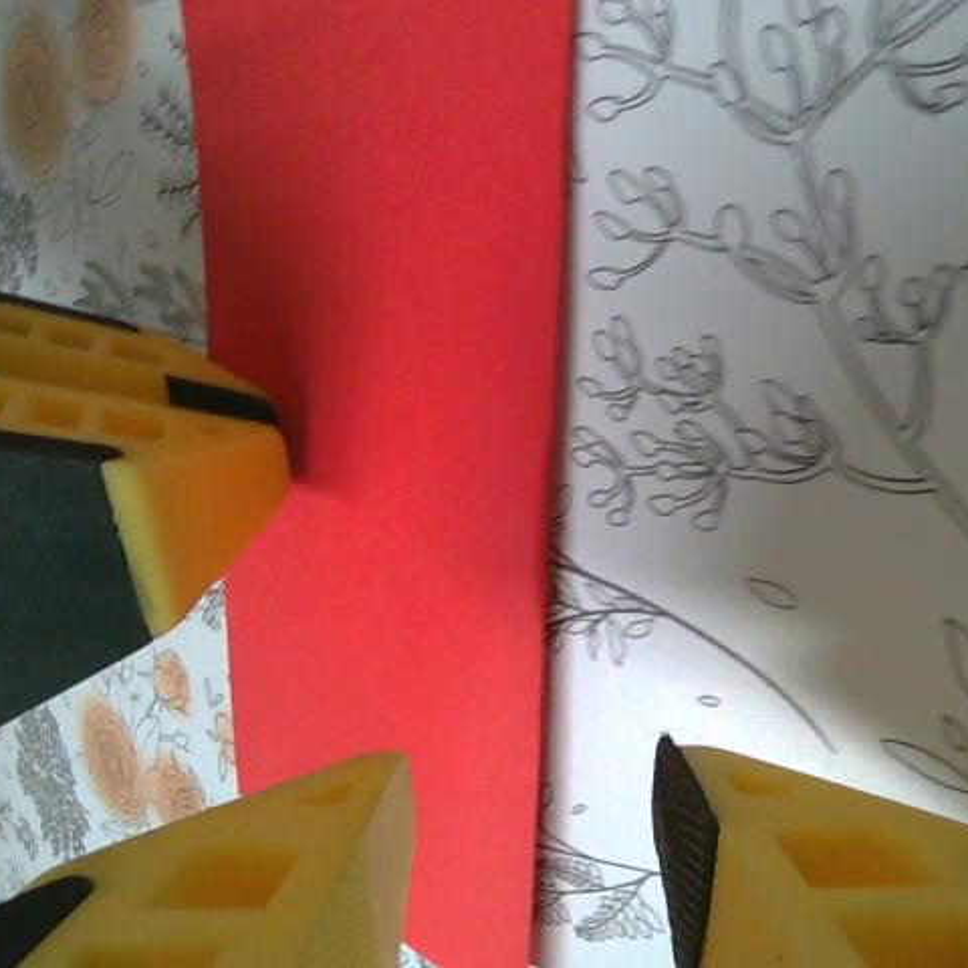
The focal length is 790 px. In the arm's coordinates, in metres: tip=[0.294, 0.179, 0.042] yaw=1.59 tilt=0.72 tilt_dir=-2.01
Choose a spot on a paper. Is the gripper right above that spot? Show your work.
Paper: pixel (862, 549)
Spot straight below the gripper: (667, 696)
Gap right in the picture ~ 0.027 m
Gap up in the picture ~ 0.025 m
Picture right, in the arm's axes = (cos(yaw), sin(yaw)) = (cos(1.59), sin(1.59)) = (-0.019, 1.000)
Picture up, in the arm's axes = (-sin(yaw), cos(yaw)) = (-1.000, -0.019)
Move = gap right * picture right + gap up * picture up = 0.027 * (-0.019, 1.000) + 0.025 * (-1.000, -0.019) = (-0.026, 0.027) m
New position = tip + move = (0.294, 0.179) + (-0.026, 0.027) = (0.268, 0.206) m
Distance to move = sqrt((-0.026)**2 + 0.027**2) = 0.037 m
Lined up (within 0.02 m)? 0.037 >= 0.02, so no
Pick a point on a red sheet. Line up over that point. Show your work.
Red sheet: pixel (384, 140)
Spot straight below the gripper: (667, 696)
Gap right in the picture ~ -0.052 m
Gap up in the picture ~ 0.088 m
Picture right, in the arm's axes = (cos(yaw), sin(yaw)) = (cos(1.59), sin(1.59)) = (-0.019, 1.000)
Picture up, in the arm's axes = (-sin(yaw), cos(yaw)) = (-1.000, -0.019)
Move = gap right * picture right + gap up * picture up = -0.052 * (-0.019, 1.000) + 0.088 * (-1.000, -0.019) = (-0.087, -0.054) m
New position = tip + move = (0.294, 0.179) + (-0.087, -0.054) = (0.207, 0.125) m
Distance to move = sqrt((-0.087)**2 + (-0.054)**2) = 0.102 m
Lined up to begin with (within 0.02 m)? 0.102 >= 0.02, so no
